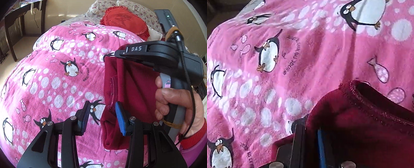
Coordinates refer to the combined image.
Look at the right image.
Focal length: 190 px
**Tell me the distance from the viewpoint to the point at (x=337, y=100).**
10.2 centimeters

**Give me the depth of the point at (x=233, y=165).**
17.3 centimeters

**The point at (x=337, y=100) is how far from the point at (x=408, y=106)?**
6.5 centimeters

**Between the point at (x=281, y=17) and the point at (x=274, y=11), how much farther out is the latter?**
4.2 centimeters

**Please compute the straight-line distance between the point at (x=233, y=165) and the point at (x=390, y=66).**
18.2 centimeters

